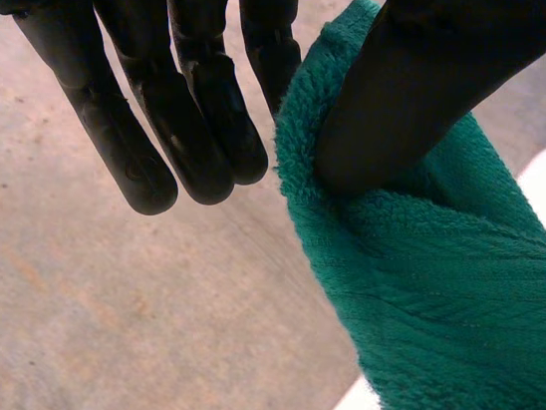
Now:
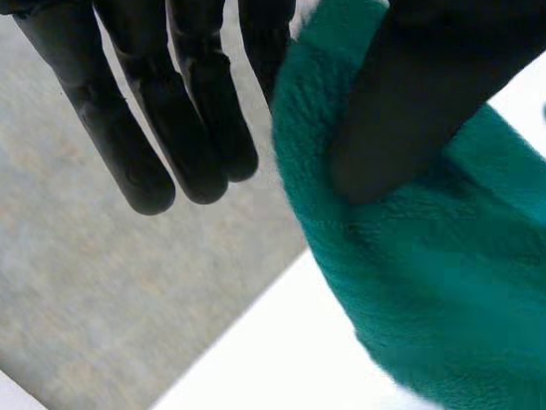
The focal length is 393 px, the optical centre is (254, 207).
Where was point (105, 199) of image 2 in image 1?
[171, 348]
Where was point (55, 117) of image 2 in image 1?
[130, 277]
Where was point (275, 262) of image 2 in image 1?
[324, 400]
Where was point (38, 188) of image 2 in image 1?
[114, 341]
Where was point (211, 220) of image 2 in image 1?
[265, 363]
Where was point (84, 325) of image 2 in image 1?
out of view
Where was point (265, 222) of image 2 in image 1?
[313, 362]
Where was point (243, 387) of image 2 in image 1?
out of view
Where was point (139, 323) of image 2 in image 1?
out of view
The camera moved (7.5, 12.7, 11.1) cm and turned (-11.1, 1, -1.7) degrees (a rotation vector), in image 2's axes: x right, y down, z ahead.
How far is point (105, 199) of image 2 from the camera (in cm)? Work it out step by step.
Same point in image 1: (171, 348)
Lens distortion: small
Without the rotation = (171, 348) rotated by (11.1, -1, 1.7) degrees = (165, 265)
Parallax in y = 265 - 199 = 66 px
Pixels from centre = 265 - 207 = 58 px
Depth = (focal length * move down - pixels from centre * move ahead) / parallax = (393 * 12.7 - 58 * 11.1) / 66 = (4991.1 - 643.8) / 66 = 4347.3 / 66 = 65.9 cm
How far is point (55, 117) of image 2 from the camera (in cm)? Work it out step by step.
Same point in image 1: (130, 277)
Lens distortion: small
Without the rotation = (130, 277) rotated by (11.1, -1, 1.7) degrees = (123, 197)
Parallax in y = 197 - 117 = 80 px
Pixels from centre = 197 - 207 = -10 px
Depth = (focal length * move down - pixels from centre * move ahead) / parallax = (393 * 12.7 - (-10) * 11.1) / 80 = (4991.1 - (-111)) / 80 = 5102.1 / 80 = 63.8 cm
